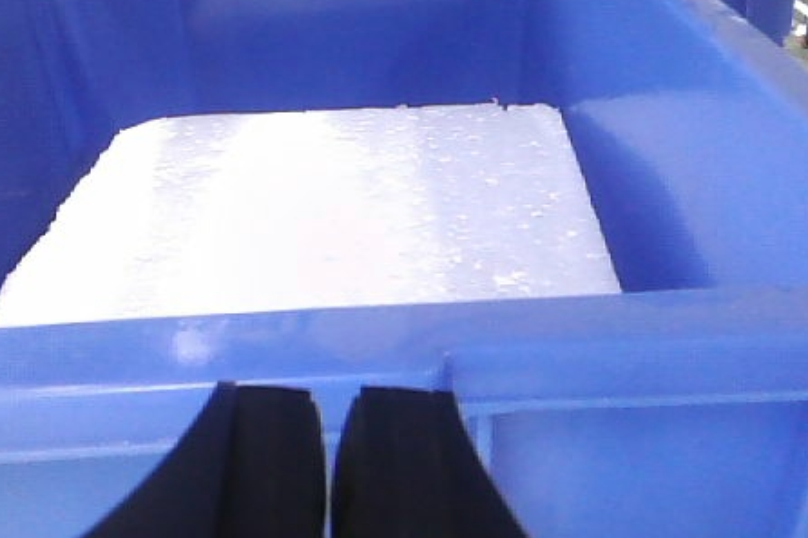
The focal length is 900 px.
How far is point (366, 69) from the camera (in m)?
0.613
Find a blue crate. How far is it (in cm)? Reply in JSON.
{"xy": [290, 348], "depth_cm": 16.1}
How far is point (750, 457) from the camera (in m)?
0.190
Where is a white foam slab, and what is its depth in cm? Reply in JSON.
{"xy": [310, 211], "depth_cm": 41.0}
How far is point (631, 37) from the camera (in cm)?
37.1
